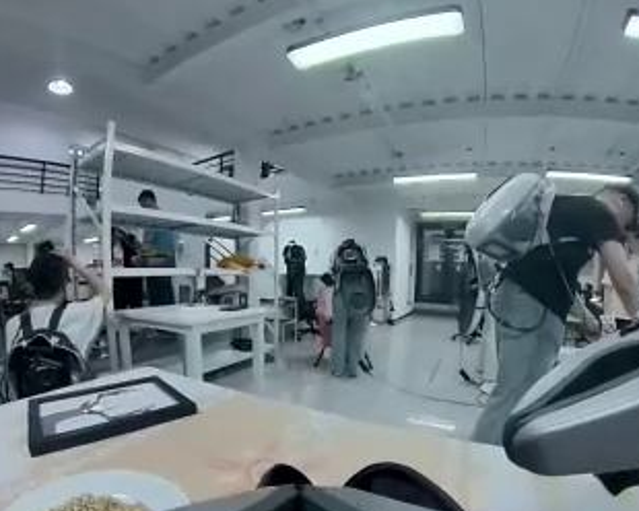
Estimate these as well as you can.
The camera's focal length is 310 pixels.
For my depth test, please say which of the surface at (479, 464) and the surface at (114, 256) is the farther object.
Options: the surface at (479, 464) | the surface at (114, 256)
the surface at (114, 256)
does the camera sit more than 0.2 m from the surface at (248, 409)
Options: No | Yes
Yes
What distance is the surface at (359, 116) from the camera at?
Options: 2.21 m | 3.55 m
3.55 m
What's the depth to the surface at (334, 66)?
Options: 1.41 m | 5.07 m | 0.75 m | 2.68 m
2.68 m
